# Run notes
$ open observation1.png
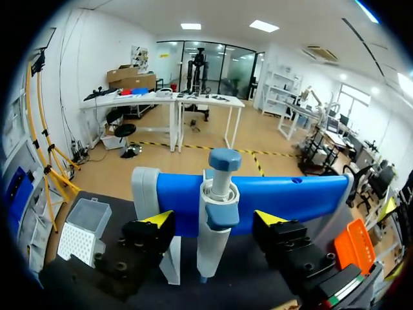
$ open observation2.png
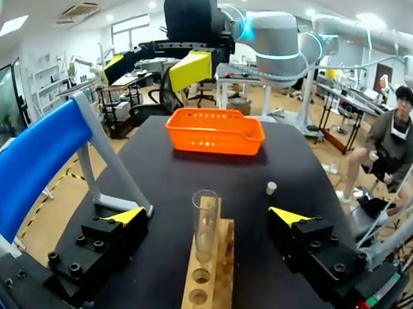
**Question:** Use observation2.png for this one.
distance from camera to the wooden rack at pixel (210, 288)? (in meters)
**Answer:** 0.15 metres

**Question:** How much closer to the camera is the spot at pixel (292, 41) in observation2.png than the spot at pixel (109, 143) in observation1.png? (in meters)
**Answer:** 1.36 metres

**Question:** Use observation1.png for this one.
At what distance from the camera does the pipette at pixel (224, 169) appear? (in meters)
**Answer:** 0.07 metres

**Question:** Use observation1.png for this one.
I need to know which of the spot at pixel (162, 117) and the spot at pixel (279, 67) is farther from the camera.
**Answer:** The spot at pixel (279, 67)

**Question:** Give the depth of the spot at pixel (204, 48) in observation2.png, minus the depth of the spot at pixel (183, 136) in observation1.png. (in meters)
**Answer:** -2.03 metres

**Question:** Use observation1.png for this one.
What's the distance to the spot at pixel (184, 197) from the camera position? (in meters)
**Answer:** 0.10 metres

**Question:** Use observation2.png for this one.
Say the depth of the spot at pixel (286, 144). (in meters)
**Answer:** 0.56 metres

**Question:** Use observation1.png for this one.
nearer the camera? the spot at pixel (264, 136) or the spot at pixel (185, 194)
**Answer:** The spot at pixel (185, 194)

